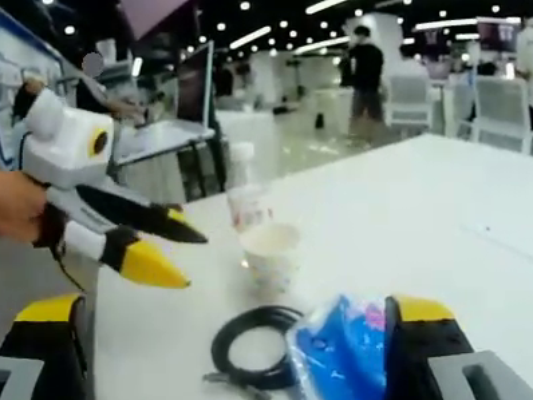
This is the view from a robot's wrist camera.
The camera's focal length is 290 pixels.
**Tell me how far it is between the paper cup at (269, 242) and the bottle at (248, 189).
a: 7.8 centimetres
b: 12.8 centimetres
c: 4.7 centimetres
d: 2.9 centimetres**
a

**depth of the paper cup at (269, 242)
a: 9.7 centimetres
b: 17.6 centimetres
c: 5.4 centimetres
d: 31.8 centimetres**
d

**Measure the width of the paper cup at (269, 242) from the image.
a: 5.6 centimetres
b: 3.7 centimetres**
a

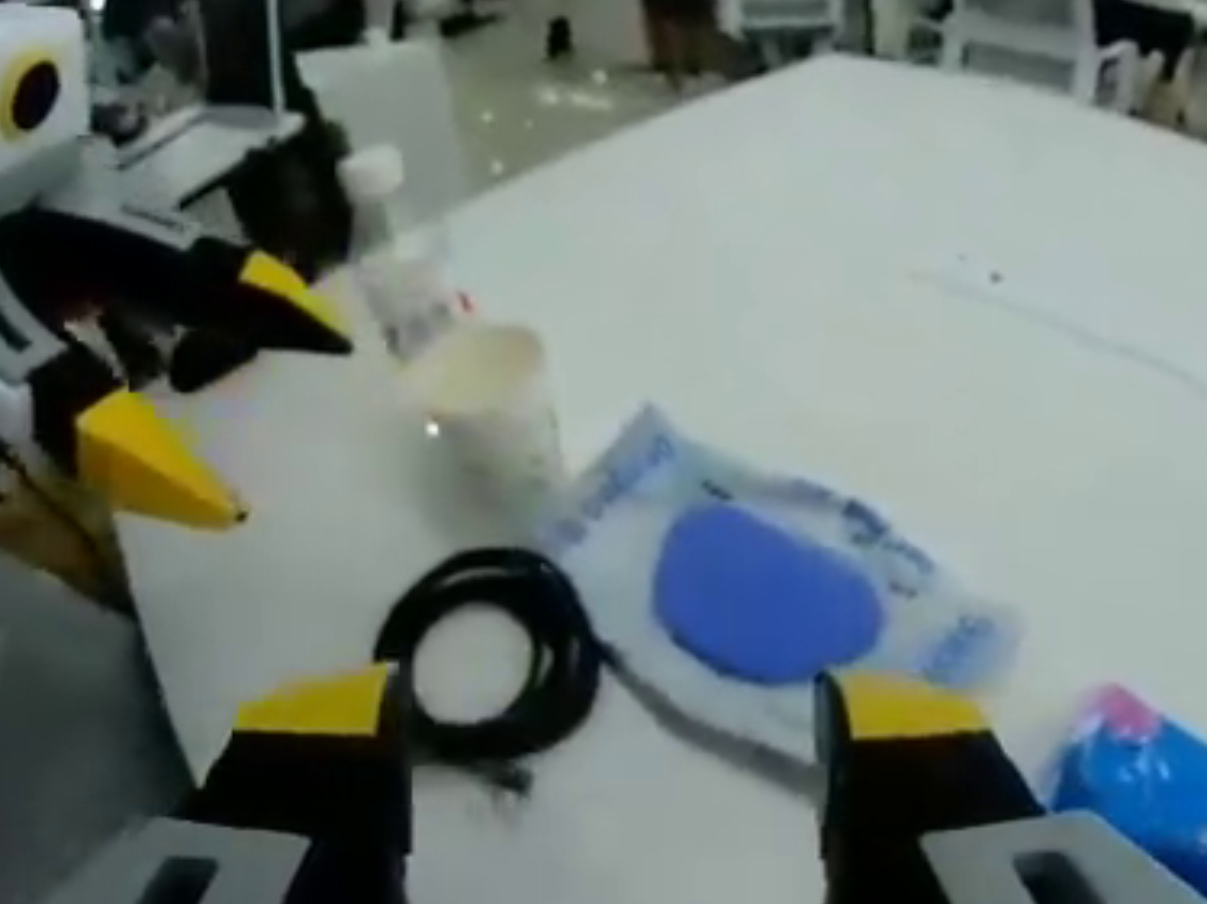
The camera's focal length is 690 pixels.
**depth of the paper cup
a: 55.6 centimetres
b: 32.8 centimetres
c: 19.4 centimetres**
b

